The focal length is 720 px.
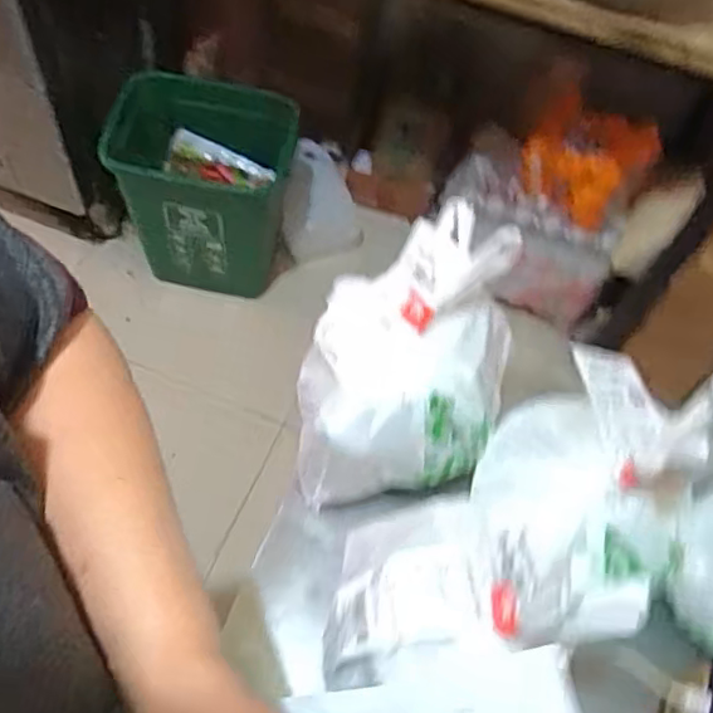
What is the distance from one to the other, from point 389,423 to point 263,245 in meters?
0.987

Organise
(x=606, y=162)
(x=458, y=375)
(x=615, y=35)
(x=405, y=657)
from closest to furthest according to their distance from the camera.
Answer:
(x=405, y=657) → (x=458, y=375) → (x=615, y=35) → (x=606, y=162)

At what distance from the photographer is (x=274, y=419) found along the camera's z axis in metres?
1.543

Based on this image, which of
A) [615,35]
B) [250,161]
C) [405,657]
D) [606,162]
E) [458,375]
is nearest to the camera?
[405,657]

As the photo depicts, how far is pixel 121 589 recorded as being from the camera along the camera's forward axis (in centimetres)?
30.3

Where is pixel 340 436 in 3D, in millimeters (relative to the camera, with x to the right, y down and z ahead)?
(-14, 61, 526)

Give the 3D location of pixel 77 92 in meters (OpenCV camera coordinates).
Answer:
(-0.520, -0.478, 1.362)

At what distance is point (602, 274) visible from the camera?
1.497 meters

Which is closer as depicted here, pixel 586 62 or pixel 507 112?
pixel 586 62

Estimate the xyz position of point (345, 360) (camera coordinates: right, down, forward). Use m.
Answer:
(-0.011, 0.006, 0.564)

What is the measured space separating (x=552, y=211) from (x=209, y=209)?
663 mm

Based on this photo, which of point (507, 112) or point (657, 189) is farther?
point (507, 112)

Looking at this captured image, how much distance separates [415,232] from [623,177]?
0.912 meters

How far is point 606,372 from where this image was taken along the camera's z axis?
64.0cm

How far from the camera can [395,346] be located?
561 mm

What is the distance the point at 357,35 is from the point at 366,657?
1.514 metres

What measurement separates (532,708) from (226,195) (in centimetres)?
116.0

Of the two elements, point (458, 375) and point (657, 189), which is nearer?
point (458, 375)

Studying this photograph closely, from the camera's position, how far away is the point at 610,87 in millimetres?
1345

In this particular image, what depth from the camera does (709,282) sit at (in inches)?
54.43

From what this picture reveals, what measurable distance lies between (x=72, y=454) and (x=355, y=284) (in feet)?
1.039

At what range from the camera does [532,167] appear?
4.741ft

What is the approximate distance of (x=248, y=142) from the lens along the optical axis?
1.509 meters
